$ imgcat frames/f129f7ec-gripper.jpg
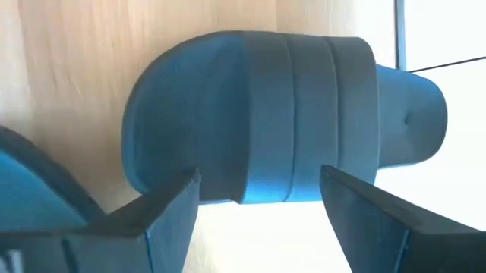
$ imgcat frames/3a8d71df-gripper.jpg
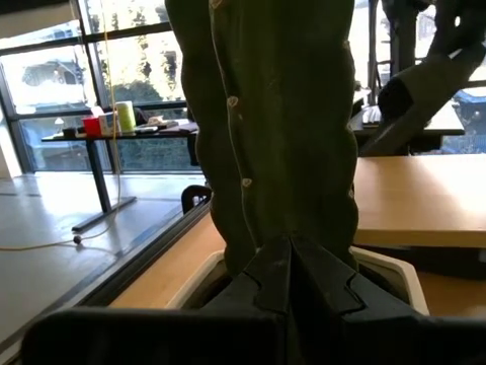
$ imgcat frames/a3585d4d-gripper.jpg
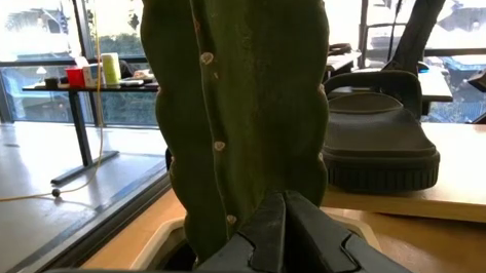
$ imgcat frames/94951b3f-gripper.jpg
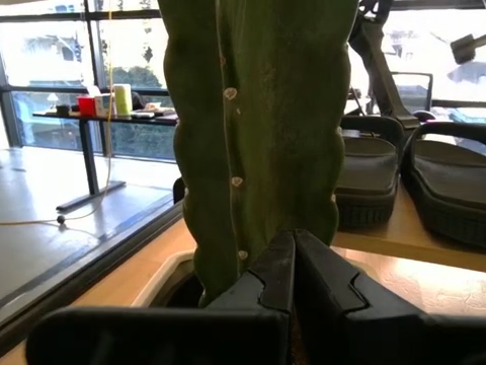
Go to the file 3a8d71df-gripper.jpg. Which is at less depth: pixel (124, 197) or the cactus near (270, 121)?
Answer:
cactus near (270, 121)
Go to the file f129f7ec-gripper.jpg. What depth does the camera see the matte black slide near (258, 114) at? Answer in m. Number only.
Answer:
0.112
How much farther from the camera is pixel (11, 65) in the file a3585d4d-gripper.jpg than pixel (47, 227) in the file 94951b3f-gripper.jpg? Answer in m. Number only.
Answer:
1.722
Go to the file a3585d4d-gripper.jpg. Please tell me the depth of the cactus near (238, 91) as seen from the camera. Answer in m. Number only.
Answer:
0.105
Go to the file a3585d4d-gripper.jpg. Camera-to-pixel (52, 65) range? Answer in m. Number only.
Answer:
4.116
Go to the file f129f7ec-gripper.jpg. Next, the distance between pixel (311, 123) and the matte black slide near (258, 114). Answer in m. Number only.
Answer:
0.025
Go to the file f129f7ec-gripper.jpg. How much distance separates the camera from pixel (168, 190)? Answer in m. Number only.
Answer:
0.079
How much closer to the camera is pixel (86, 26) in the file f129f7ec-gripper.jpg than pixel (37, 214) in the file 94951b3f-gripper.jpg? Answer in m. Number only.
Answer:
2.596
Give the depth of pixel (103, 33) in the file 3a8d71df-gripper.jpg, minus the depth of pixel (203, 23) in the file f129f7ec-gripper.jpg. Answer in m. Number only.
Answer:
3.629
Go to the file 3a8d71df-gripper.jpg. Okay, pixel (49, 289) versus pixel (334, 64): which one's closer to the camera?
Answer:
pixel (334, 64)
